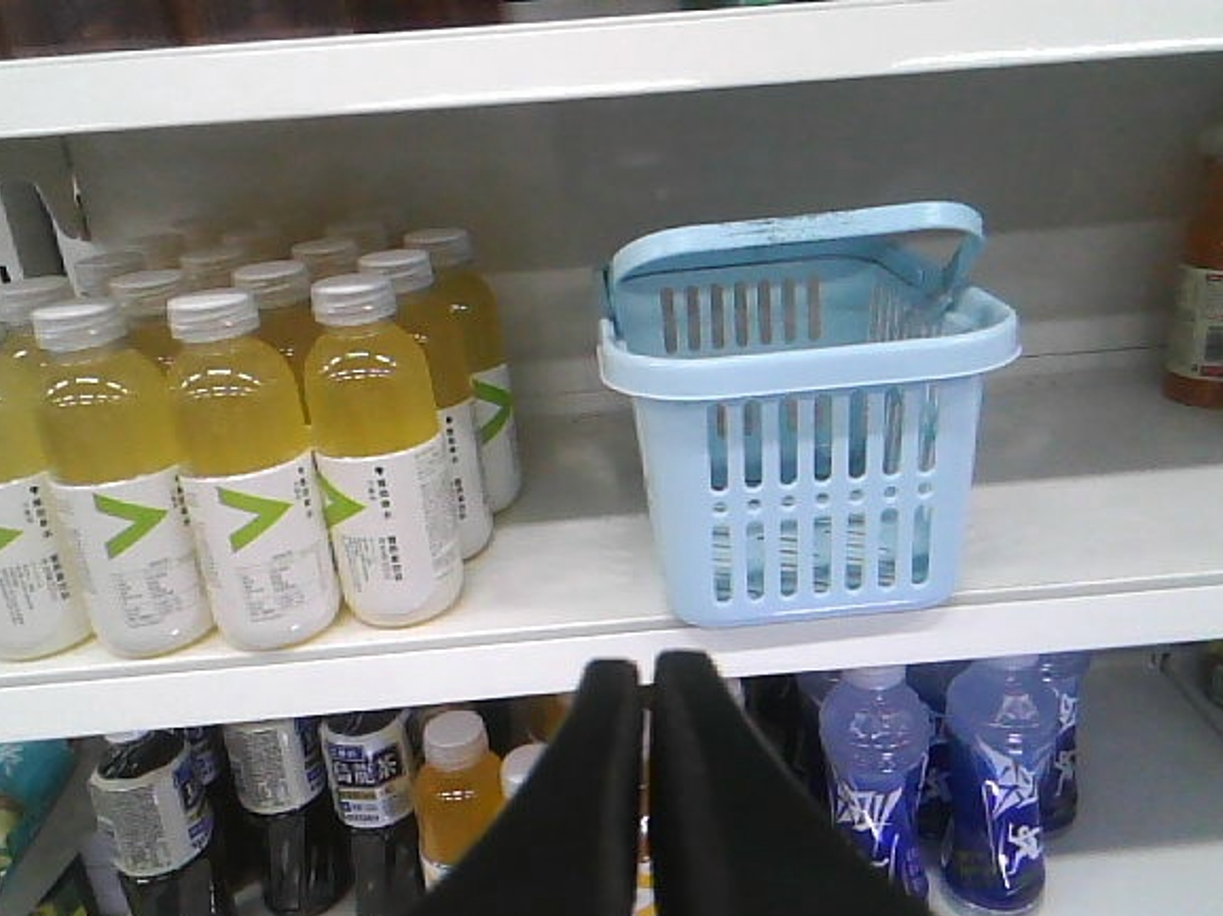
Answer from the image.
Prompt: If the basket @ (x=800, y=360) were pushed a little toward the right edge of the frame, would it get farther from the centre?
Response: yes

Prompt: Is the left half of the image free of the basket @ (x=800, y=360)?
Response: yes

